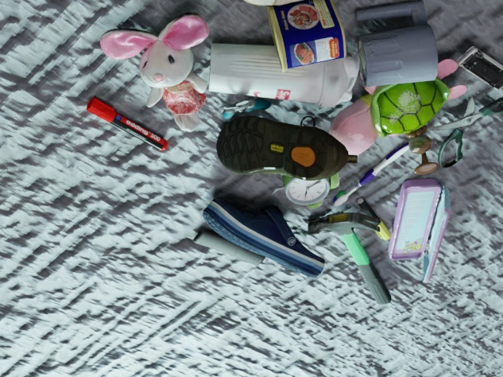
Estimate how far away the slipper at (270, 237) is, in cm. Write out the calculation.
Edges: (204, 210), (324, 265)
Physical span parallel to the image plane ≈ 24.4 cm
Apparent span = √((324 - 204)² + (265 - 210)²) = 132 px
Focal length ≈ 730 px
Depth = focal length × physical span / apparent span = 730 × 24.4 / 132 = 134.9 cm
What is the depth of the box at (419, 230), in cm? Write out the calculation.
Edges: (443, 185), (423, 282)
Physical span parallel to the image plane ≈ 18.9 cm
Apparent span = √((443 - 423)² + (282 - 185)²) = 99 px
Depth = focal length × physical span / apparent span = 730 × 18.9 / 99 = 139.4 cm
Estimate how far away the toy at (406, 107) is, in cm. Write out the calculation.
Edges: (335, 138), (465, 85)
Physical span parallel to the image plane ≈ 22.6 cm
Apparent span = √((465 - 335)² + (138 - 85)²) = 140 px
Depth = focal length × physical span / apparent span = 730 × 22.6 / 140 = 117.8 cm
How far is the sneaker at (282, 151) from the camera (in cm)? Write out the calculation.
Edges: (215, 142), (349, 155)
Physical span parallel to the image plane ≈ 21.5 cm
Apparent span = √((349 - 215)² + (155 - 142)²) = 135 px
Depth = focal length × physical span / apparent span = 730 × 21.5 / 135 = 116.3 cm
